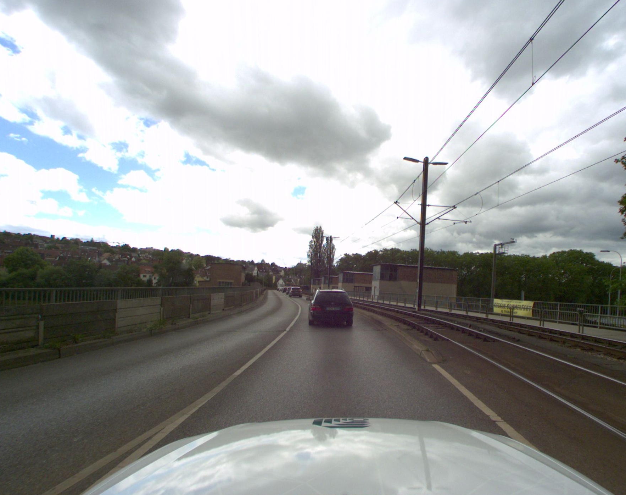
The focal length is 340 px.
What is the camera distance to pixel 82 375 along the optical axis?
5.99 m

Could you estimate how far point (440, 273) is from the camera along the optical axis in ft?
173

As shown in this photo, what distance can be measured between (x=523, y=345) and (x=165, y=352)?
869cm

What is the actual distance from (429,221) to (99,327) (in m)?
18.0

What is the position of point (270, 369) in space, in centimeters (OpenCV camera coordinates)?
(-77, 224, 624)

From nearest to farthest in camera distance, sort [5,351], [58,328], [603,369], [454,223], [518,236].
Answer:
[603,369] → [5,351] → [58,328] → [454,223] → [518,236]

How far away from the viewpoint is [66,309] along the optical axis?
8263 mm

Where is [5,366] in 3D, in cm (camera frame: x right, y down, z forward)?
(-559, 216, 647)

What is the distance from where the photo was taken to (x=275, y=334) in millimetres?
10696

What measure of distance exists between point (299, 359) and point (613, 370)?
5919 mm

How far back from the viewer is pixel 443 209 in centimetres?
2291

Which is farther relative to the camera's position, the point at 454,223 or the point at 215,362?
the point at 454,223

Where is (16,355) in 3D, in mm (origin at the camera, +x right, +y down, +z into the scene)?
(-5643, 2063, 6788)

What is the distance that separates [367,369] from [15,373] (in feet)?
20.5

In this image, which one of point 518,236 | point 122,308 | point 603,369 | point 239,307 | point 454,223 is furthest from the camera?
point 518,236

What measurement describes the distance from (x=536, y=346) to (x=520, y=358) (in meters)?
1.72

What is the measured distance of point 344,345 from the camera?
28.6 feet

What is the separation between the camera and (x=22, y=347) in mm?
7207

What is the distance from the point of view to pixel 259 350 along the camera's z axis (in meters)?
8.06

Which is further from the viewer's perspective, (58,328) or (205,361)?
(58,328)

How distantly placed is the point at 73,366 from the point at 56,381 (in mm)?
1232

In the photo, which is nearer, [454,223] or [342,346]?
[342,346]

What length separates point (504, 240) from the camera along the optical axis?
2031 inches
